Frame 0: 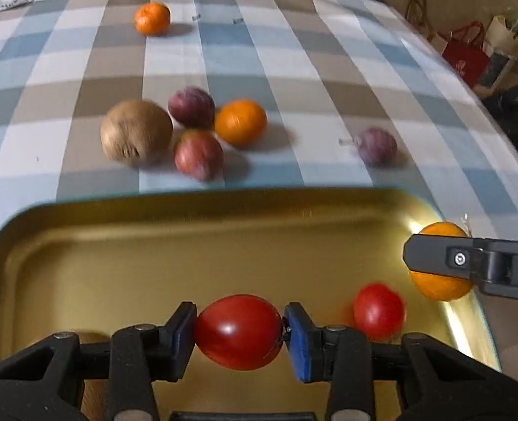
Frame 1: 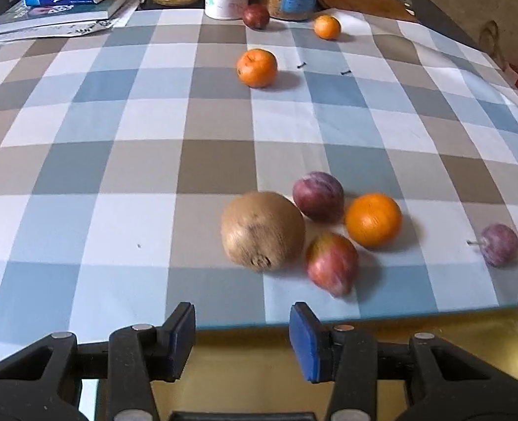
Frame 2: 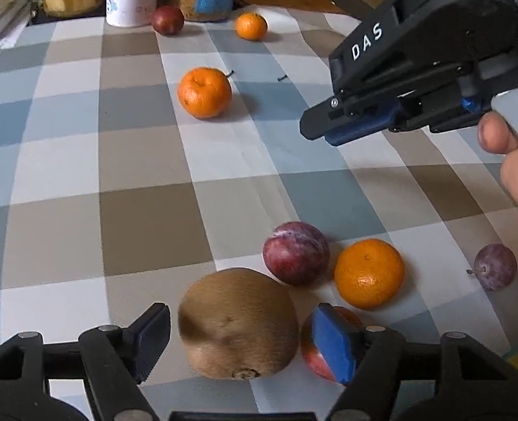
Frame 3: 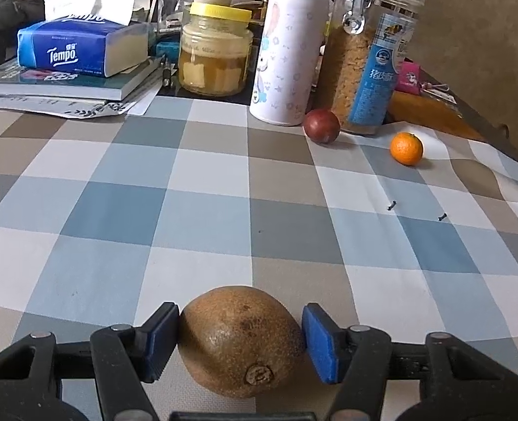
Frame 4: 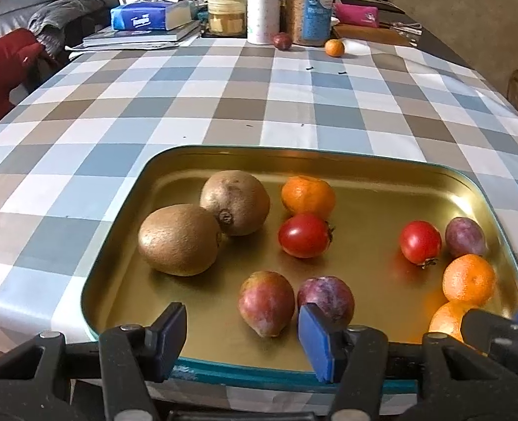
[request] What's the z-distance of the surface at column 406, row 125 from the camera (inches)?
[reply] 17.7
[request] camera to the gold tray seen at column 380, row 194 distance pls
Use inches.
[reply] 13.1
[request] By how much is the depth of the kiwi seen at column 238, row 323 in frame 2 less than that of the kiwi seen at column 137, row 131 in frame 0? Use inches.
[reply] 4.0
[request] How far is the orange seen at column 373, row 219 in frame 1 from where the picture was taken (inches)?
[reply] 9.6
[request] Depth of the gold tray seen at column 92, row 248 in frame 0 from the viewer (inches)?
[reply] 8.5
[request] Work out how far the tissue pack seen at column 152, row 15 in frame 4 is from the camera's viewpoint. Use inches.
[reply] 27.5
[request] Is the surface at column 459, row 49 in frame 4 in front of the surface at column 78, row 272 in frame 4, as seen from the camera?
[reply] no
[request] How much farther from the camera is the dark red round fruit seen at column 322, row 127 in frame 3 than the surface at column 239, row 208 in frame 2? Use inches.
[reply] 4.9
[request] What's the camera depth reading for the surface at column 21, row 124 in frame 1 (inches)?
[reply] 12.5
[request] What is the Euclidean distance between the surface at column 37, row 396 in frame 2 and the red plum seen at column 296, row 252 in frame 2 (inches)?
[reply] 5.9
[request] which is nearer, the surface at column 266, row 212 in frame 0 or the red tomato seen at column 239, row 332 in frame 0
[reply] red tomato seen at column 239, row 332 in frame 0
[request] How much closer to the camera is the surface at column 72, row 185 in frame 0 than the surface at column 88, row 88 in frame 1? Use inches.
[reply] 4.4
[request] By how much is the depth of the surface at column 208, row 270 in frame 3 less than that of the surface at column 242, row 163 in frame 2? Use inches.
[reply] 2.0
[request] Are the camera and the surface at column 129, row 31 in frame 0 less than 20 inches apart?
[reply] yes
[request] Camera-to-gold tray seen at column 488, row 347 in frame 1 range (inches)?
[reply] 8.6
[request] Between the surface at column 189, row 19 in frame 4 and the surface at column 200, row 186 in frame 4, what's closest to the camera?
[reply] surface at column 200, row 186 in frame 4
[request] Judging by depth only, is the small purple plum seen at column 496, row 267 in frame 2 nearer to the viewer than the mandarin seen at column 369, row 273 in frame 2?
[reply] no
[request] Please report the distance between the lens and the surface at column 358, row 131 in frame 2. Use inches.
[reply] 8.0
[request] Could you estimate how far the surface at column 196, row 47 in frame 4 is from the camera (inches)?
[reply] 26.5
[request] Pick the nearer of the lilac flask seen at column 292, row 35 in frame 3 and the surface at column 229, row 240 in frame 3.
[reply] surface at column 229, row 240 in frame 3
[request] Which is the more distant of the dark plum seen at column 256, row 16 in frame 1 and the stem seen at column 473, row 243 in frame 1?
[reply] dark plum
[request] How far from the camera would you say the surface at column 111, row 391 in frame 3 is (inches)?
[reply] 2.5
